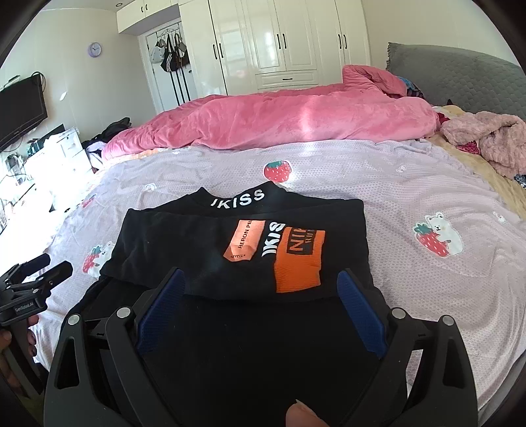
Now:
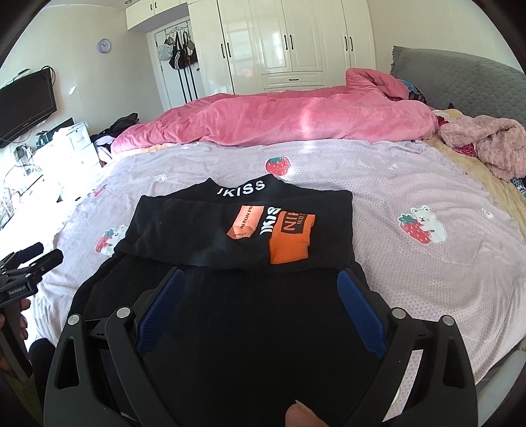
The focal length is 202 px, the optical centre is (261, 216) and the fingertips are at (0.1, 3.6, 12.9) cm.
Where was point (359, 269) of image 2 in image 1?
[378, 294]
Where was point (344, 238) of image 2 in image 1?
[359, 258]
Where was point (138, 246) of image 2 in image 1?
[124, 269]
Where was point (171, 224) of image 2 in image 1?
[160, 243]
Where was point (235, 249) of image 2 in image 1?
[234, 274]
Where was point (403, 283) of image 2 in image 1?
[425, 306]
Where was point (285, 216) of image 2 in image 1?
[290, 233]
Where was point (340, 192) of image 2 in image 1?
[351, 202]
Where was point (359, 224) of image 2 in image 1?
[373, 238]
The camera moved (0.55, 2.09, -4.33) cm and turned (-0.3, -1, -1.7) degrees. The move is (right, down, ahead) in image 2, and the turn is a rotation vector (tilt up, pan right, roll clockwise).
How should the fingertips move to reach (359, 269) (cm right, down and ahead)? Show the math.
Match in image 1: (378, 294)
Lens distortion: too large to triangulate
Depth by eye ≈ 20.3 cm
Right of the camera ≈ 11.1 cm
Down from the camera ≈ 6.1 cm
From the fingertips = (right, down, depth) - fingertips = (11.1, 6.1, 20.3) - (0.1, 3.6, 12.9) = (11.0, 2.5, 7.4) cm
Between the fingers? no
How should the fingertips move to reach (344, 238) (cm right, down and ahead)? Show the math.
Match in image 1: (359, 258)
Lens distortion: too large to triangulate
Depth by eye ≈ 25.0 cm
Right of the camera ≈ 11.0 cm
Down from the camera ≈ 3.0 cm
From the fingertips = (right, down, depth) - fingertips = (11.0, 3.0, 25.0) - (0.1, 3.6, 12.9) = (10.9, -0.6, 12.1) cm
Between the fingers? no
